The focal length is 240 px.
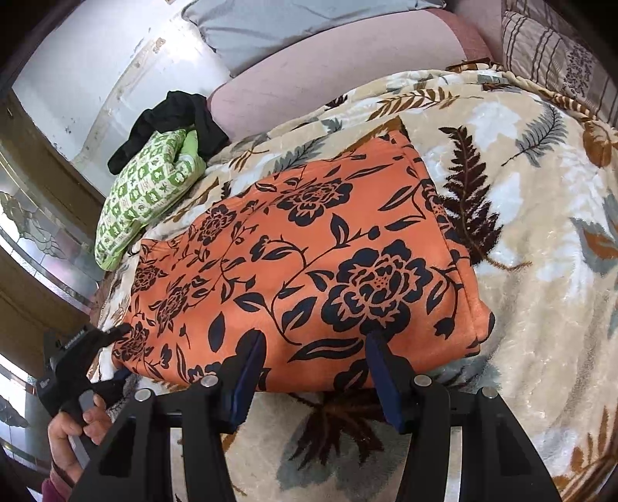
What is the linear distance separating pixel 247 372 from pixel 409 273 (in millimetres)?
107

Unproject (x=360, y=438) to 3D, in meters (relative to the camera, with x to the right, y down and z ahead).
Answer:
(0.030, 0.106, 0.122)

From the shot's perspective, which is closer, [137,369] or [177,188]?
[137,369]

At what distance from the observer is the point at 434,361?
0.111 m

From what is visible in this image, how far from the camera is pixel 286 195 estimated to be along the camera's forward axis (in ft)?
0.852

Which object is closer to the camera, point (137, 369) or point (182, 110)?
point (137, 369)

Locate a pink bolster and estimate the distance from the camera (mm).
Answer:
(328, 77), 377 mm

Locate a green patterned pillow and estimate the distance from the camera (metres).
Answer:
(151, 192), 0.460 metres

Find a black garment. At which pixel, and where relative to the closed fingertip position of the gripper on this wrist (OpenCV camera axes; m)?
(174,115), offset (-0.392, -0.474, 0.343)

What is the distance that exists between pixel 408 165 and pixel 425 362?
164 mm

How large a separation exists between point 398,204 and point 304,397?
158mm

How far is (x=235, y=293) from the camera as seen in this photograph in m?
0.196

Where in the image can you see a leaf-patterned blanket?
[521,270]

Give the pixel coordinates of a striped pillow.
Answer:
[548, 58]

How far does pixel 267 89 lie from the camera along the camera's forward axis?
1.360 feet

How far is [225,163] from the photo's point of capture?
0.518 m

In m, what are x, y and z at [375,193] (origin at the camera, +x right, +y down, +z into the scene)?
(0.052, -0.065, 0.186)

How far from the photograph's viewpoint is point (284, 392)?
0.164m

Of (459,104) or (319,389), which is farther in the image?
(459,104)

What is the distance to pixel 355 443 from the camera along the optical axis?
12.1 centimetres

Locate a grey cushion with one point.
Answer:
[290, 30]

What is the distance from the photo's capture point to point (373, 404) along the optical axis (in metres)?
0.132

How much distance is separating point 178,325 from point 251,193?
19.6 cm
